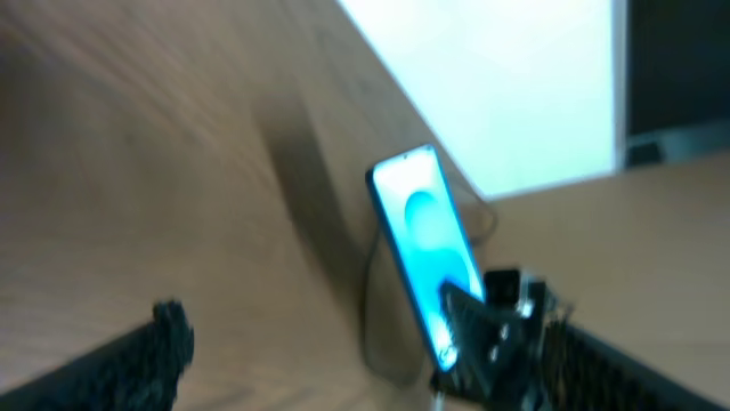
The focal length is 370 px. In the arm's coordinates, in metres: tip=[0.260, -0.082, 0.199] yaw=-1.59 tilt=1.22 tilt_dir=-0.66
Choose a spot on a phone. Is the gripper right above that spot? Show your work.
Phone: at (422, 226)
Going straight down, the gripper lands at: (30, 344)
Gap right in the image ≈ 0.149 m
Gap up in the image ≈ 0.084 m
Image right, in the arm's axes = (cos(yaw), sin(yaw)) = (cos(-1.59), sin(-1.59)) = (-0.019, -1.000)
Image up, in the arm's axes = (-sin(yaw), cos(yaw)) = (1.000, -0.019)
Move = gap right × image right + gap up × image up = 0.149 × (-0.019, -1.000) + 0.084 × (1.000, -0.019) = (0.081, -0.151) m
Target = tip + move = (0.260, -0.082) + (0.081, -0.151) = (0.341, -0.233) m
Length of the move = √(0.081² + (-0.151)²) = 0.171 m
Lined up (within 0.02 m)? 0.171 ≥ 0.02, so no
